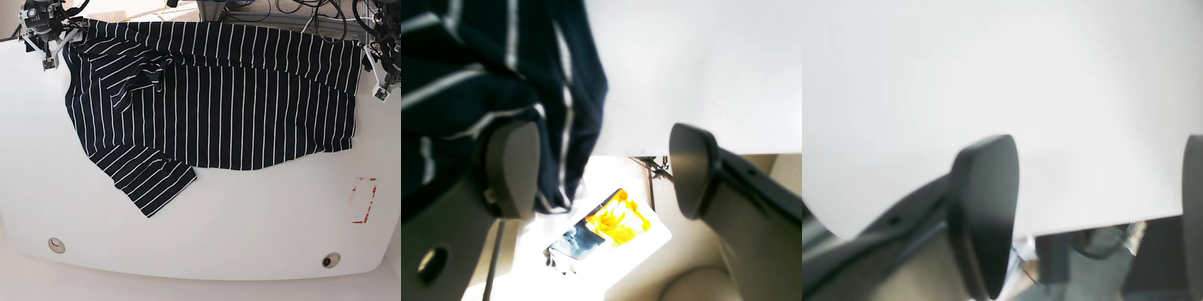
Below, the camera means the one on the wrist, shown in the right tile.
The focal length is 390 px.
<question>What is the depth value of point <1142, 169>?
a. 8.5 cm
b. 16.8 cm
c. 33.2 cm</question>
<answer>b. 16.8 cm</answer>
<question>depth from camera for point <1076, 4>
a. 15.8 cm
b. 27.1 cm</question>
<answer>a. 15.8 cm</answer>
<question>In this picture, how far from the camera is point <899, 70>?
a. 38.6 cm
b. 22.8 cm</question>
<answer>b. 22.8 cm</answer>
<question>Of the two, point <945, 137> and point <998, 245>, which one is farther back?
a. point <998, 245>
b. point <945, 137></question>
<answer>b. point <945, 137></answer>
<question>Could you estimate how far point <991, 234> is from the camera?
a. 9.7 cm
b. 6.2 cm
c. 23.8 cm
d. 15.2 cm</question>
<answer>a. 9.7 cm</answer>
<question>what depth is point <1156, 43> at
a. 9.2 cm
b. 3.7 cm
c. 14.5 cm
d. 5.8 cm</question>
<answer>c. 14.5 cm</answer>
